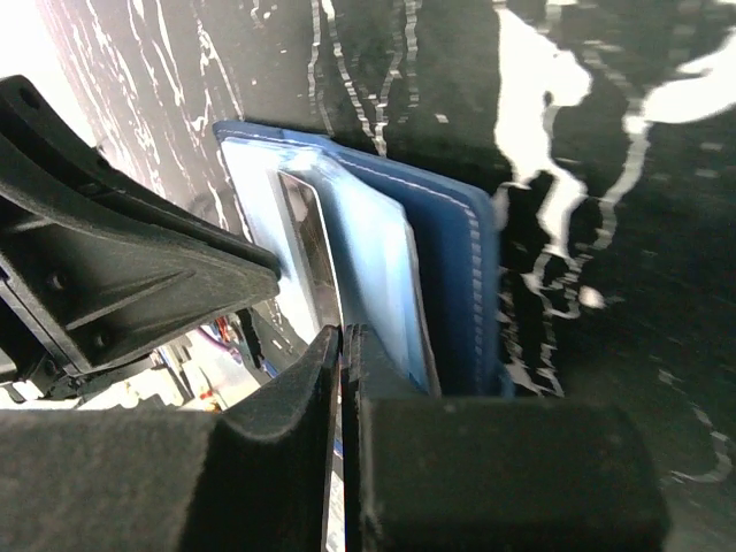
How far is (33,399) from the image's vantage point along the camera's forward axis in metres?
0.165

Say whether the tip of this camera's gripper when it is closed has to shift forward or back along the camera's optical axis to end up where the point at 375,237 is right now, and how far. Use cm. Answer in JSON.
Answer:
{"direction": "back", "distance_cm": 2.9}

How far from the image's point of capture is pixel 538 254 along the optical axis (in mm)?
99

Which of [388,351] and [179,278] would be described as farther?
[179,278]

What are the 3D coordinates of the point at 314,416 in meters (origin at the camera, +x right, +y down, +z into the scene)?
(-0.011, 0.027, 0.088)

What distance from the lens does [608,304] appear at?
0.091 m

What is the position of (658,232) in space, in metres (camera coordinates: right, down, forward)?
(0.050, -0.008, 0.077)

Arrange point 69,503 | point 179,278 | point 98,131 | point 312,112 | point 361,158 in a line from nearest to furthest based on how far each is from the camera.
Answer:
point 69,503 → point 361,158 → point 312,112 → point 179,278 → point 98,131

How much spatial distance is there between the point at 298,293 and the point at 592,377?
0.402 ft

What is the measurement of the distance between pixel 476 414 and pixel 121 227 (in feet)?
0.517

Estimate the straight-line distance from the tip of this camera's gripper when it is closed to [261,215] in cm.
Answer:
6.8

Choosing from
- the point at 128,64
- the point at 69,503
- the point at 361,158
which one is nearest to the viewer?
the point at 69,503

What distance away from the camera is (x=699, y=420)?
0.087 meters

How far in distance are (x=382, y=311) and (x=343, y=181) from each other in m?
0.039

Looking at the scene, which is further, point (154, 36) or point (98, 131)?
point (98, 131)

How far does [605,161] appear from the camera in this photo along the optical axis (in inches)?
3.09

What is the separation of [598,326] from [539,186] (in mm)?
32

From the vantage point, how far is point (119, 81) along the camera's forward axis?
317 mm

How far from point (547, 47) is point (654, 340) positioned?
0.058m

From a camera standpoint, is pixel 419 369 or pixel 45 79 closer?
pixel 419 369

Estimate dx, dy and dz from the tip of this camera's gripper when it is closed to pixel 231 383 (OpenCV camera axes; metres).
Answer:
(-0.169, 0.117, 0.435)

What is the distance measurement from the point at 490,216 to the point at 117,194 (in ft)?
0.470

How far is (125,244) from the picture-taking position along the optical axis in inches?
6.24

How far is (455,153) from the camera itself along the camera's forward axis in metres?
0.105

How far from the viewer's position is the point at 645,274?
0.082m

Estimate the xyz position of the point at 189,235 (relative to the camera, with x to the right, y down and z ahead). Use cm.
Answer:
(-7.3, -1.8, 18.2)

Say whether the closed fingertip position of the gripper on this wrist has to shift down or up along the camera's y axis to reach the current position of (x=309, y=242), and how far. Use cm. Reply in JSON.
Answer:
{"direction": "up", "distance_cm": 3.0}
